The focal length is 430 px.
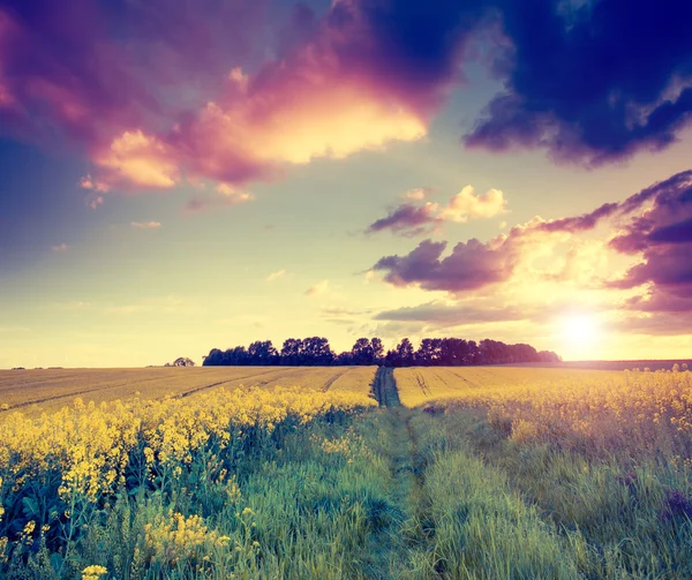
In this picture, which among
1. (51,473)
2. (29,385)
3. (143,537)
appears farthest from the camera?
(29,385)

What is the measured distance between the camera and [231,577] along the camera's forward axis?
3918 millimetres

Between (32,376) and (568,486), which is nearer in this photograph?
(568,486)

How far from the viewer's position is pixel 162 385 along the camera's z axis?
36688mm

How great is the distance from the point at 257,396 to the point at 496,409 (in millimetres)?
9224

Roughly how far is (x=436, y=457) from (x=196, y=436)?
535 centimetres

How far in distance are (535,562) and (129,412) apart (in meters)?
11.3

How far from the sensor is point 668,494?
17.6 ft

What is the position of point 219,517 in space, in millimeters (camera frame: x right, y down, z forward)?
(-1655, 2978, 5656)

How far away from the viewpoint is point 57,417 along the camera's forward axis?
9.34 m

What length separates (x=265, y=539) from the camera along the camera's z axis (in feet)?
16.5

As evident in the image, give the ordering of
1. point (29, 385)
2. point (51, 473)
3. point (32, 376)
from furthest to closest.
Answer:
point (32, 376) > point (29, 385) > point (51, 473)

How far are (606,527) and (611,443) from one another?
399 centimetres

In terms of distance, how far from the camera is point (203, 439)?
8.74 meters

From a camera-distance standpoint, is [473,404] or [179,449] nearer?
[179,449]

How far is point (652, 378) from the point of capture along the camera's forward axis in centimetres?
1434

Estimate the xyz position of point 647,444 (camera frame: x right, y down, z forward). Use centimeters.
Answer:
(544, 279, 779)

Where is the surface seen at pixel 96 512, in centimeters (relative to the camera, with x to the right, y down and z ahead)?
(-326, 291, 564)

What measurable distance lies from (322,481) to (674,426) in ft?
23.2

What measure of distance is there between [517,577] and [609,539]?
1.83 m

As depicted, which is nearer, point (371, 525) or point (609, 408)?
point (371, 525)

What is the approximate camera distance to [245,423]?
11.7 metres

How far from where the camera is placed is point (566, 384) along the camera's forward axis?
18844mm
